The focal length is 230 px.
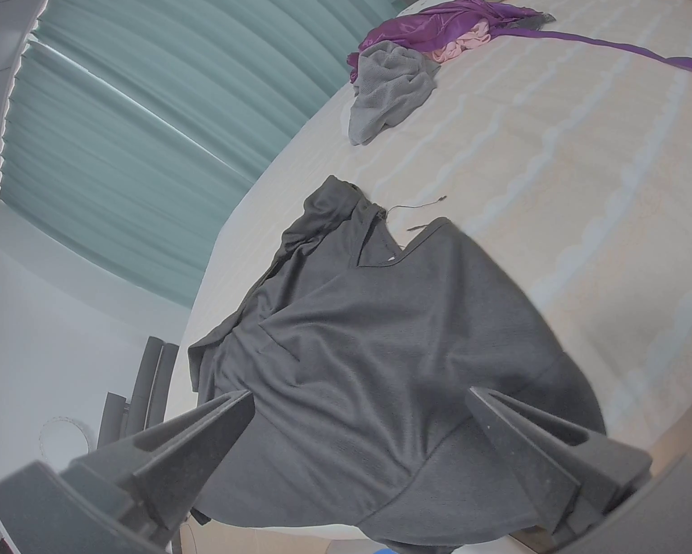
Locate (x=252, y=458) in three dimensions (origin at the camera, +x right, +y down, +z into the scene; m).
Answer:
(-0.119, 0.227, 0.236)

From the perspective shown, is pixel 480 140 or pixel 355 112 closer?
pixel 480 140

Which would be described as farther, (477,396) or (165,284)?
(165,284)

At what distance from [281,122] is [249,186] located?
0.518 metres

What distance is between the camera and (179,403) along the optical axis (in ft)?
1.801

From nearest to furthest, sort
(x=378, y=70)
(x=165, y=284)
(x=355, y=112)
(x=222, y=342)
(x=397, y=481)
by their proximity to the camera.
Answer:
1. (x=397, y=481)
2. (x=378, y=70)
3. (x=355, y=112)
4. (x=222, y=342)
5. (x=165, y=284)

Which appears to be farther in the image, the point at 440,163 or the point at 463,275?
the point at 440,163

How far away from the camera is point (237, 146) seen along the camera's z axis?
1.385m

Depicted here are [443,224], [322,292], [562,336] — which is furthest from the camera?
[322,292]

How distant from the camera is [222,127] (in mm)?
1274

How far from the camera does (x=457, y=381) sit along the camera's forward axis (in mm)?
128

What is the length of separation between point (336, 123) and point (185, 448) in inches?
30.21

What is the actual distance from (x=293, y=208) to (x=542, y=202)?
1.520 ft

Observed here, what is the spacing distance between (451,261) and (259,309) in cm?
31.0

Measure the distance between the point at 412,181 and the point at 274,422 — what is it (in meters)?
0.316

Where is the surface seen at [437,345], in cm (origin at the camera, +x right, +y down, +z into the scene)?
(6.2, 4.7, 14.9)

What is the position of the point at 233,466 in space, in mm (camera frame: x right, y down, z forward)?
(-161, 266, 254)

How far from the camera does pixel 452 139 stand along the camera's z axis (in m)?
0.233

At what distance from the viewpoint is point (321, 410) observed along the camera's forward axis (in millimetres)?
195

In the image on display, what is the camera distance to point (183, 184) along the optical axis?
1.467m

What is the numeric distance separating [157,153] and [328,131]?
58.11 inches

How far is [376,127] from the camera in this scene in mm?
358

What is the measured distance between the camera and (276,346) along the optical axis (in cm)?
29.5
